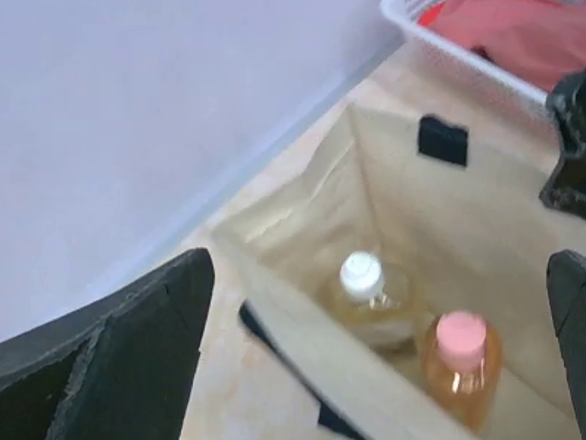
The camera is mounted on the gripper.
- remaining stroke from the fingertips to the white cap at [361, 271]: 14 cm
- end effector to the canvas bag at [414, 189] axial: 21 cm
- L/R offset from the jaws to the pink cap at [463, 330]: right: 5 cm
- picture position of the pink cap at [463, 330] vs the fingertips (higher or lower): lower
